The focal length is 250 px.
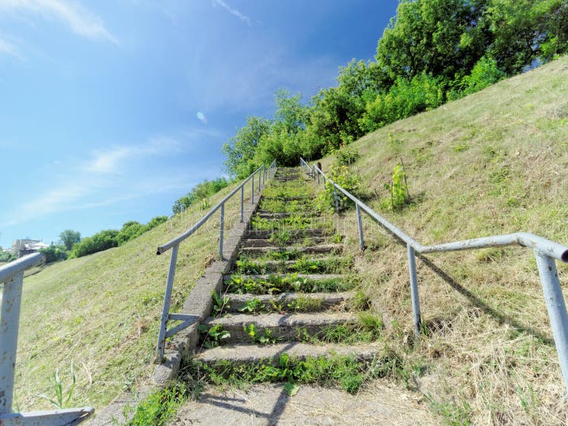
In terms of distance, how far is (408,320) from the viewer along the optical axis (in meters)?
2.46

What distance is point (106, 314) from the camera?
3.50 metres

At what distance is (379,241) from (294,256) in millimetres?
1376

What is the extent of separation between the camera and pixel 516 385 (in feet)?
5.30

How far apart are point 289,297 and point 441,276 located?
1733 mm

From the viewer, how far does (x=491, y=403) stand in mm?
1622

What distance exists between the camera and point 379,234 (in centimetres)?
385

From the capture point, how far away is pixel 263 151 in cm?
2260

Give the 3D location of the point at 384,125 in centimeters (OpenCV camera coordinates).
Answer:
(575, -499, 1424)

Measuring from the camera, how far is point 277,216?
6022mm

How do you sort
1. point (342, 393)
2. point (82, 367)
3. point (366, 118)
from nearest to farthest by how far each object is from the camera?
1. point (342, 393)
2. point (82, 367)
3. point (366, 118)

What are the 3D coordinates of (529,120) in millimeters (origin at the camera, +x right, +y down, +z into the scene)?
(4530, -1714, 4563)

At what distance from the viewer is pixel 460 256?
2.70 metres

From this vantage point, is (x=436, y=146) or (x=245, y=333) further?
(x=436, y=146)

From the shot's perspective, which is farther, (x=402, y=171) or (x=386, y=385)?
(x=402, y=171)

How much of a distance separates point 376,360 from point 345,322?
0.51 m

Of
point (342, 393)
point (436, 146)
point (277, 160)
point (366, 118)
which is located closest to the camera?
point (342, 393)

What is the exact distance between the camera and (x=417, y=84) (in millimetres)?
15672

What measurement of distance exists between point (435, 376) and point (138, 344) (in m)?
2.77

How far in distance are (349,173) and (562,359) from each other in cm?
557

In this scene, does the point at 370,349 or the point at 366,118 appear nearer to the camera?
the point at 370,349

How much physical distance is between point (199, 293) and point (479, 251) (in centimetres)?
323

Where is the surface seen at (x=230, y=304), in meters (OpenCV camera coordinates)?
(-0.68, 1.17, 3.22)
